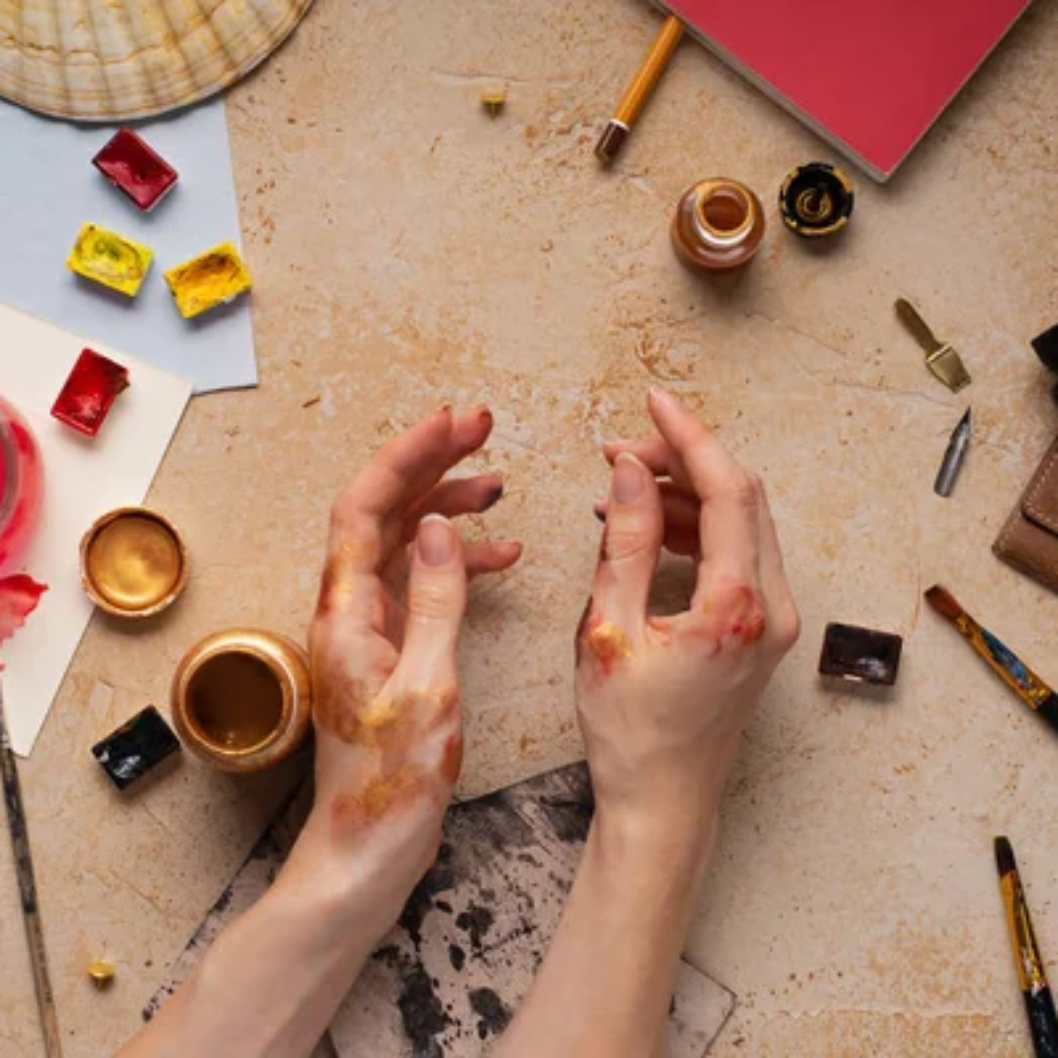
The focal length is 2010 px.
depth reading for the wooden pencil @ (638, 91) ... 28.5 inches.
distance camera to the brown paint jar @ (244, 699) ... 27.9 inches.
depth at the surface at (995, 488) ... 28.9 inches.
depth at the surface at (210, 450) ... 28.9 inches.
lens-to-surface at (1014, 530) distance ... 28.7 inches.
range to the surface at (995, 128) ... 28.8 inches.
